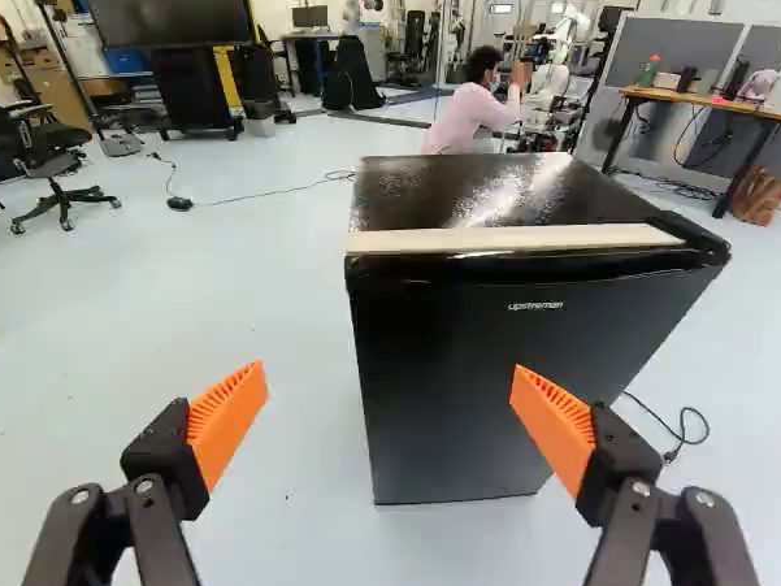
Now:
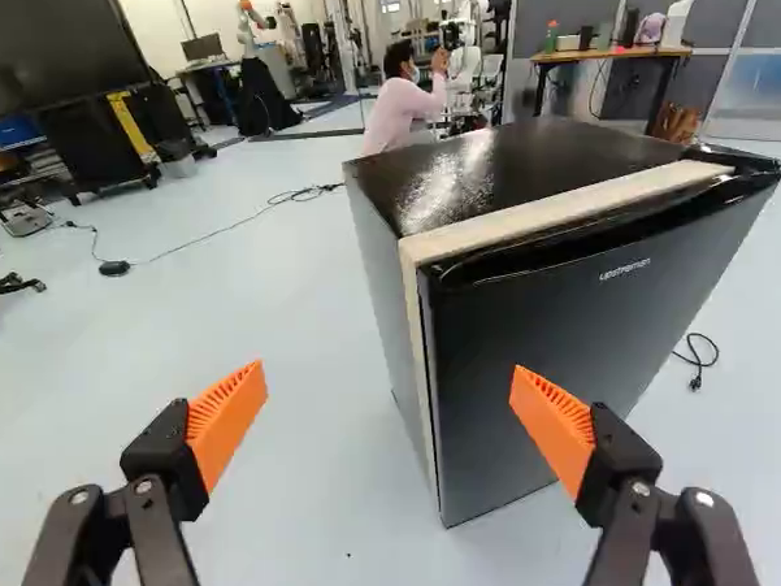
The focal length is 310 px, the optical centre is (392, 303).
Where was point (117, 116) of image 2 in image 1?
[218, 67]
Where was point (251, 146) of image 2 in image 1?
[329, 120]
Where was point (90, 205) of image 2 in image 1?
[176, 143]
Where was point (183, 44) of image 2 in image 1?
[294, 10]
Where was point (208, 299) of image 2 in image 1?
[247, 250]
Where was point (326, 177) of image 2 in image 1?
hidden
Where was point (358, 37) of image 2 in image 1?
[461, 32]
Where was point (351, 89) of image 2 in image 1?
[440, 82]
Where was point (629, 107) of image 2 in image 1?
[716, 162]
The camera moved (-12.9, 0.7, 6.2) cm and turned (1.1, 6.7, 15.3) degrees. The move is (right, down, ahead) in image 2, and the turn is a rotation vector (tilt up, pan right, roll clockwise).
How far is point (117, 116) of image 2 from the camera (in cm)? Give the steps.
Same point in image 1: (218, 67)
Lens distortion: too large to triangulate
Depth: about 302.2 cm
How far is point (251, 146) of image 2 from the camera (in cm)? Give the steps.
Same point in image 1: (329, 120)
Lens distortion: small
With the camera's turn undone = (329, 120) rotated by (-1.1, -6.7, -15.3) degrees = (244, 149)
Parallax in x = 244 - 251 = -7 px, too small to triangulate
Depth: about 449.8 cm
